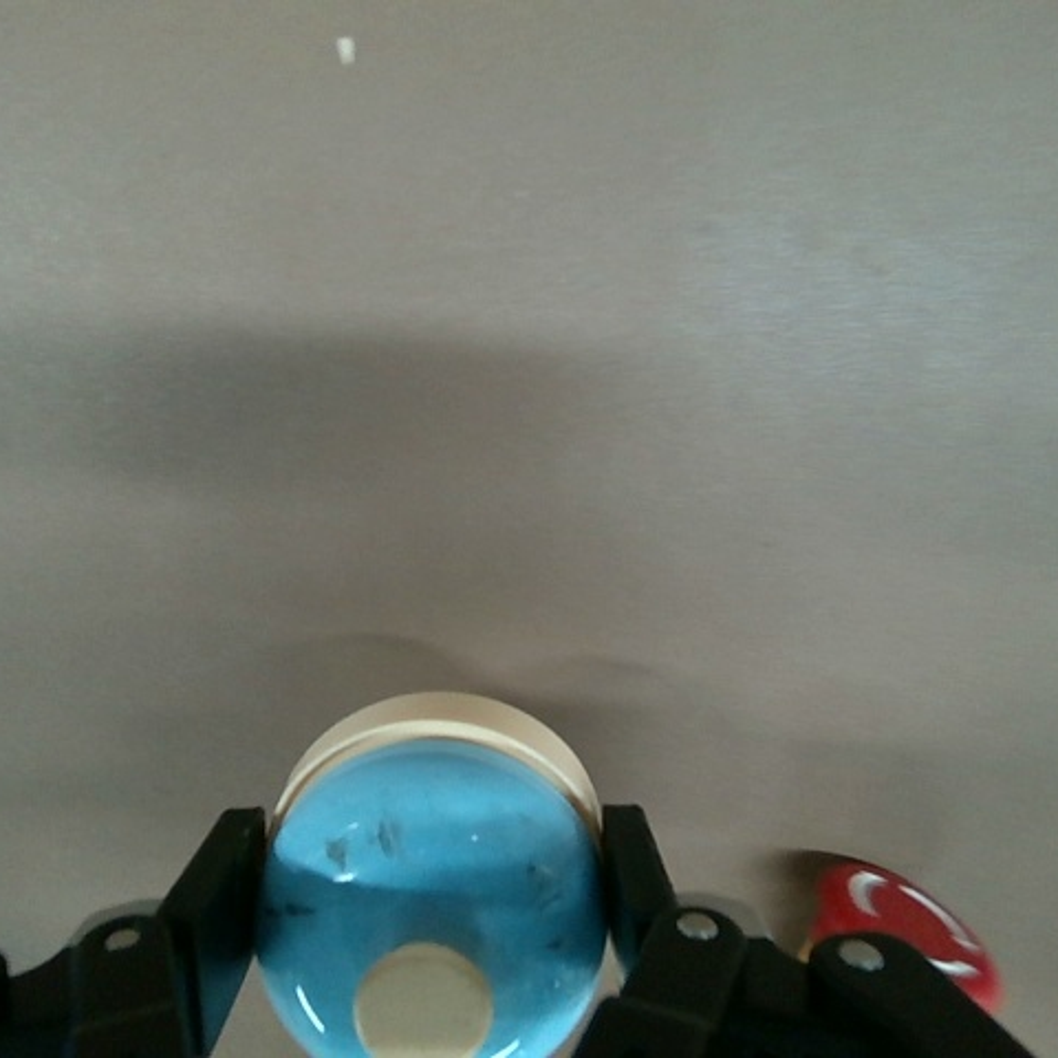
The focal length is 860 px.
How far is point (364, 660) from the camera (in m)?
0.198
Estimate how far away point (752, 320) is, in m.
0.176
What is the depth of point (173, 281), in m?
0.183
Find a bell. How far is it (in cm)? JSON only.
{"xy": [433, 893], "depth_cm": 12.4}
